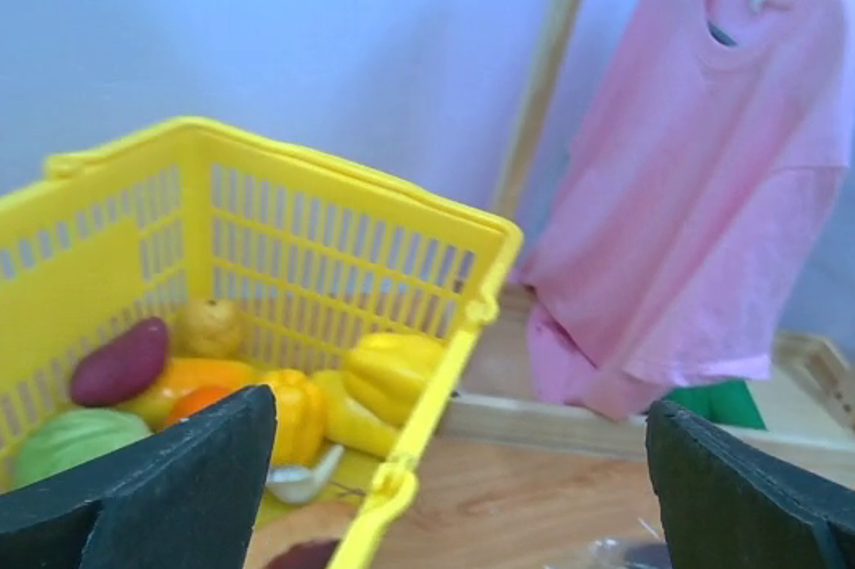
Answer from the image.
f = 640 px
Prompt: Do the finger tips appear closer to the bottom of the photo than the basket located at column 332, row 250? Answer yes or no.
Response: yes

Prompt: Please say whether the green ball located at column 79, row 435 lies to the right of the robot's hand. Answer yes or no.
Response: no

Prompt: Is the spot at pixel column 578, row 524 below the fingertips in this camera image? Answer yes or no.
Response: yes

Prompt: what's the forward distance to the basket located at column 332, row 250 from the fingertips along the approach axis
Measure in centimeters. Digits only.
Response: 33.7

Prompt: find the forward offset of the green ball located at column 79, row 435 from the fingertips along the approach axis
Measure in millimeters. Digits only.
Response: 143

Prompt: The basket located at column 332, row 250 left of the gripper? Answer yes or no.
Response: yes

